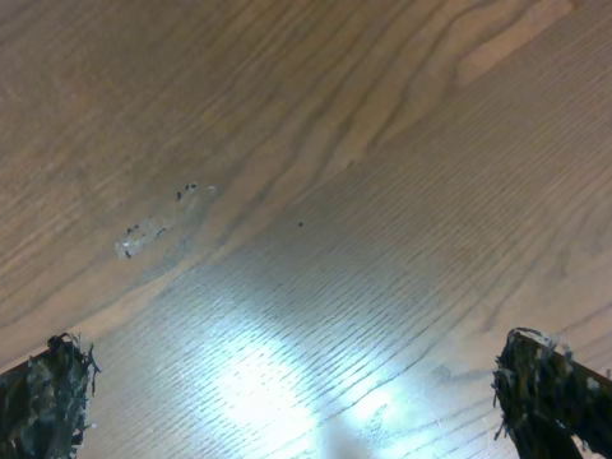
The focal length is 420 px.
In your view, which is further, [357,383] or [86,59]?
[357,383]

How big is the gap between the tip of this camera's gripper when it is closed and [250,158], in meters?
0.213

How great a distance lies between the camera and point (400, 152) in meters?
0.307

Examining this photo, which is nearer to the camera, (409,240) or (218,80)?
(218,80)

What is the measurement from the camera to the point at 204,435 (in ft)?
1.058

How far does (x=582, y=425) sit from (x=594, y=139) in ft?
1.093

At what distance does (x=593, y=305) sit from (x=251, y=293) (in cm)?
29.2

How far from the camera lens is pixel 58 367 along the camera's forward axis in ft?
0.270

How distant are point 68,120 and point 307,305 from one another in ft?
0.692

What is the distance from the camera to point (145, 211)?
0.922 feet

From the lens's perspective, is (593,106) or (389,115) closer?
(389,115)

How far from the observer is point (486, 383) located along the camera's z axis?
361 millimetres

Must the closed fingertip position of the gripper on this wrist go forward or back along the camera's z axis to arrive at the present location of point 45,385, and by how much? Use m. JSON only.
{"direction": "back", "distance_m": 0.017}

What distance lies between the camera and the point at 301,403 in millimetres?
333

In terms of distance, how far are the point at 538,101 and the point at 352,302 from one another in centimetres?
20.7

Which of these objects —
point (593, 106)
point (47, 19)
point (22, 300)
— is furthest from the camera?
point (593, 106)

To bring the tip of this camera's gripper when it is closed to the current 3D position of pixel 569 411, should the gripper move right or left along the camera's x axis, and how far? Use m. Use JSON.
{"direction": "right", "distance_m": 0.052}

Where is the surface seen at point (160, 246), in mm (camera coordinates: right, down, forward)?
(-103, 12, 287)

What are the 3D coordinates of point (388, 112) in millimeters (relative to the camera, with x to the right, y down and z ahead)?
(58, -84, 299)

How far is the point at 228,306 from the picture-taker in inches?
12.03

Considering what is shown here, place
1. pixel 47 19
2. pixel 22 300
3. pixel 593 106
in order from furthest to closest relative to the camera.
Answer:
1. pixel 593 106
2. pixel 22 300
3. pixel 47 19

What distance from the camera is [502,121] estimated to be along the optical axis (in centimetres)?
31.7

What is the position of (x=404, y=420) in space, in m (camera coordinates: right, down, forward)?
(0.083, 0.161, 0.354)

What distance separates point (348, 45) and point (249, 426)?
0.973ft

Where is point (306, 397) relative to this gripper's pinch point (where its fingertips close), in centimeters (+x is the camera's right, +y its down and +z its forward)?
(0.6, 10.0, 23.7)

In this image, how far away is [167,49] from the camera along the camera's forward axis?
0.865 ft

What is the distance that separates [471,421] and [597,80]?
0.293 metres
